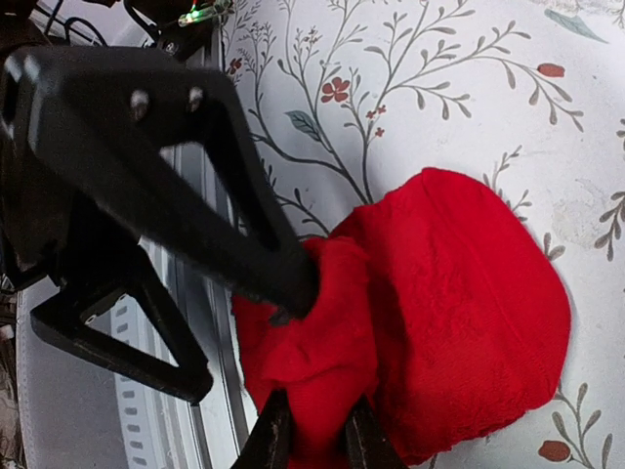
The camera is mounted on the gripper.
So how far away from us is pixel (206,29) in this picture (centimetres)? 22.9 centimetres
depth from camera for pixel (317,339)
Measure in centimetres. 7.9 centimetres
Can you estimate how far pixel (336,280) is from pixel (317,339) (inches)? 0.7 inches
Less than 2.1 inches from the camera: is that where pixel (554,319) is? no
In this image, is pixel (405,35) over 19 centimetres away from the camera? no
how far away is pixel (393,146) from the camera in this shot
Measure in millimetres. 124 millimetres
